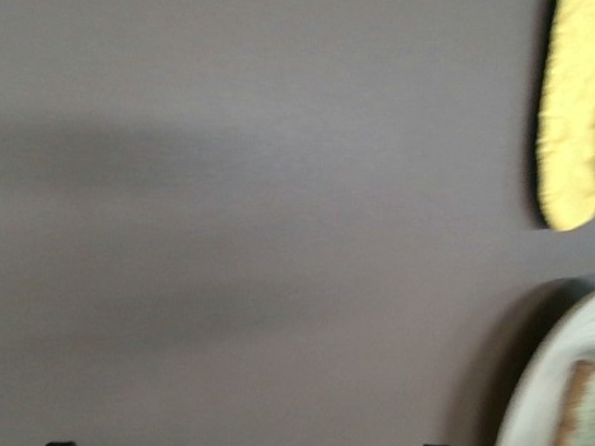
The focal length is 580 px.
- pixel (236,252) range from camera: 34.2cm
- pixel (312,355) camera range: 38.4cm
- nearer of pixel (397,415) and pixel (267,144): pixel (267,144)
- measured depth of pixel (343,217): 38.5cm
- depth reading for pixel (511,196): 48.3cm
